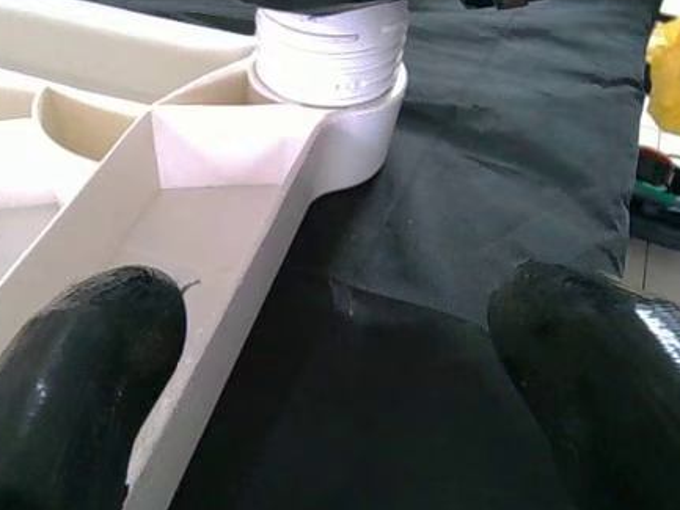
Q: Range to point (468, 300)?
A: 21.9 cm
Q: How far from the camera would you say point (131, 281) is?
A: 9.1 cm
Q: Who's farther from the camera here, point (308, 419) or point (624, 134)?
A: Point (624, 134)
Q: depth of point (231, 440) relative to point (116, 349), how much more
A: 9.5 cm
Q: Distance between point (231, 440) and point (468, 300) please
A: 9.4 cm
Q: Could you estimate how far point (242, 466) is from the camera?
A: 16.4 cm
